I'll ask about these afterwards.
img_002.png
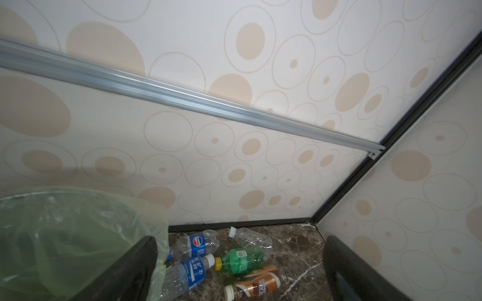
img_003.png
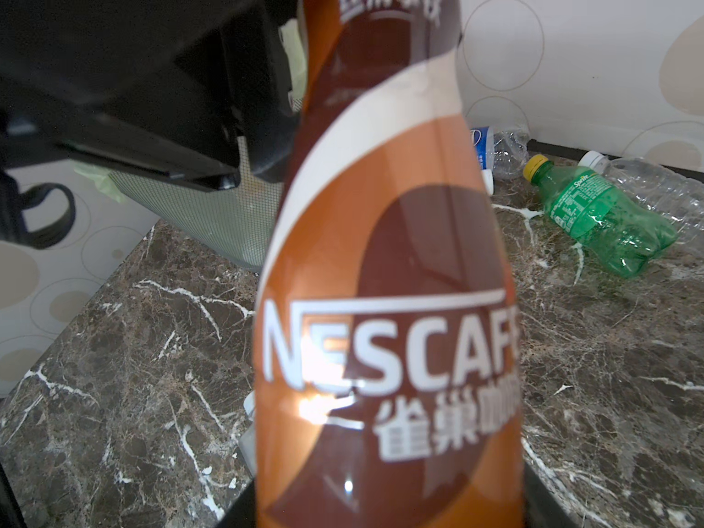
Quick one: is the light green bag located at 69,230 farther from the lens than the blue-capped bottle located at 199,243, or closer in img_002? closer
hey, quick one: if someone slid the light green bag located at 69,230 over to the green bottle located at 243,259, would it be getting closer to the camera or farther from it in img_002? farther
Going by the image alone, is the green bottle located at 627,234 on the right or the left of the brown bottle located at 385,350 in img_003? right
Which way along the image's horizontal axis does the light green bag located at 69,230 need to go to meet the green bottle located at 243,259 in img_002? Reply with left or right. right
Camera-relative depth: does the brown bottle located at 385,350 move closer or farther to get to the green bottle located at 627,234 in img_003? farther
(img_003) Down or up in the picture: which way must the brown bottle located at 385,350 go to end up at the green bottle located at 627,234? up
